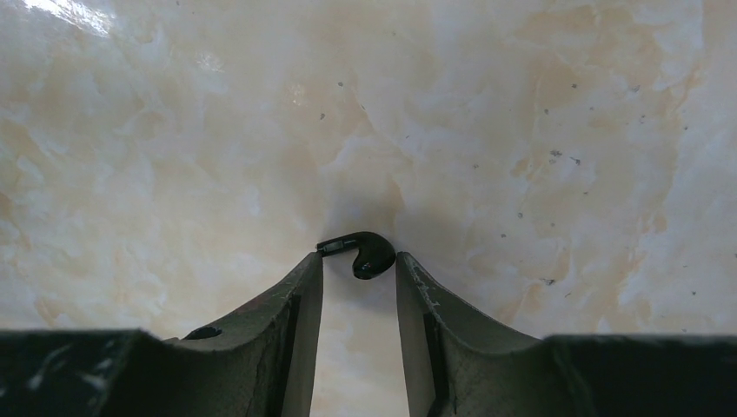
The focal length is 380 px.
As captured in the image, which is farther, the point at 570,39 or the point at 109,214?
the point at 109,214

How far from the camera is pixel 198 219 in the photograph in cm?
15.7

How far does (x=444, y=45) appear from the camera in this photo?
11.8 centimetres

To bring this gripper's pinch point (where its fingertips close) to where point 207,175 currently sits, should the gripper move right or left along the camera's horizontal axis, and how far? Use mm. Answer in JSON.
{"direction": "left", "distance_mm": 60}

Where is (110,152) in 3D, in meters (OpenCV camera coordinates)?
(-0.104, -0.024, 0.149)

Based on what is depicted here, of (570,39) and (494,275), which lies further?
(494,275)

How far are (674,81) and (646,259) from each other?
0.064 metres

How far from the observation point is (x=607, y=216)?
134 millimetres

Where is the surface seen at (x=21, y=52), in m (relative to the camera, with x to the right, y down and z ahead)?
(-0.128, -0.058, 0.137)

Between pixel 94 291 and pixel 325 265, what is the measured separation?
121 mm

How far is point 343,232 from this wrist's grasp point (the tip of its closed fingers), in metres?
0.013

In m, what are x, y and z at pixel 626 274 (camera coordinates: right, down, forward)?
(0.099, 0.024, 0.142)

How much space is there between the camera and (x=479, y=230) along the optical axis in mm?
143

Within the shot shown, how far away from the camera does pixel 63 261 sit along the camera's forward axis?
17.8 centimetres

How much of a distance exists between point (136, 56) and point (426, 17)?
10.1 centimetres

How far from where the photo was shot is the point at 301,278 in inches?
4.41

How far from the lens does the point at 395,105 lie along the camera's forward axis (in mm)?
127

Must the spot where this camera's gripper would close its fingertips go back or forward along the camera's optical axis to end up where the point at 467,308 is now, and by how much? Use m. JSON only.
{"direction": "back", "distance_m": 0.057}

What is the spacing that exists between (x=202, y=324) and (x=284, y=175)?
3.66 inches

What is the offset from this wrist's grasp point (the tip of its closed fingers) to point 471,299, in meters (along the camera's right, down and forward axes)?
(0.047, 0.016, 0.007)

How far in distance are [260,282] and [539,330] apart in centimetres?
12.2

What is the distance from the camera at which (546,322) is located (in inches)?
6.15

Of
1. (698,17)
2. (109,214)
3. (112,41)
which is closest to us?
(698,17)

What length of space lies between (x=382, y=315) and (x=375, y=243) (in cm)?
3.8

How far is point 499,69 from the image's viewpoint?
0.119m

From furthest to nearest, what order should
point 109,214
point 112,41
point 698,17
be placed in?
point 109,214, point 112,41, point 698,17

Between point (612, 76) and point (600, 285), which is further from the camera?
point (600, 285)
